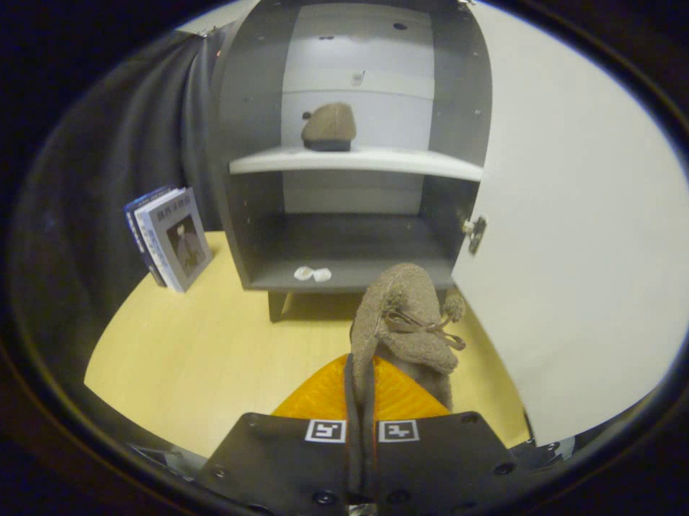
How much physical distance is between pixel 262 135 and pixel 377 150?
200 millimetres

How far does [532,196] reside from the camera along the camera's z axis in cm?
17.8

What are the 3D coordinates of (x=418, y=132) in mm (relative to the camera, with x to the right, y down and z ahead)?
(167, -341, 461)

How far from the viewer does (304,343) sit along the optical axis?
0.392 metres

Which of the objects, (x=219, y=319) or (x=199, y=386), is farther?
(x=219, y=319)

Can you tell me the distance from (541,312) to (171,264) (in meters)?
0.658

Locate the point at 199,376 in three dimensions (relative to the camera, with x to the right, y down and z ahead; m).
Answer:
(-0.263, 0.233, 0.304)

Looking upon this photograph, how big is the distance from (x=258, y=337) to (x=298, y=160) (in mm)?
351

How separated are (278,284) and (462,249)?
28.8cm

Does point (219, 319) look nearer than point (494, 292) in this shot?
No

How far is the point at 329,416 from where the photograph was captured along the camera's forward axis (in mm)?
74

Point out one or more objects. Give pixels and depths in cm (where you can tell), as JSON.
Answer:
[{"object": "grey shoe cabinet", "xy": [242, 130], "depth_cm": 25.8}, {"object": "wooden tabletop", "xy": [199, 357], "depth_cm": 33.9}, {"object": "brown suede shoe", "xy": [409, 322]}]

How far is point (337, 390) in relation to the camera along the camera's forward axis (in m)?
0.096

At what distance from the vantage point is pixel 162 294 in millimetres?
476

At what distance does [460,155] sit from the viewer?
336 mm

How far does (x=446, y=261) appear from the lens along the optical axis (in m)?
0.411

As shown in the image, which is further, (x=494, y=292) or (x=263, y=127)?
(x=263, y=127)

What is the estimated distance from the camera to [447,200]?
414mm
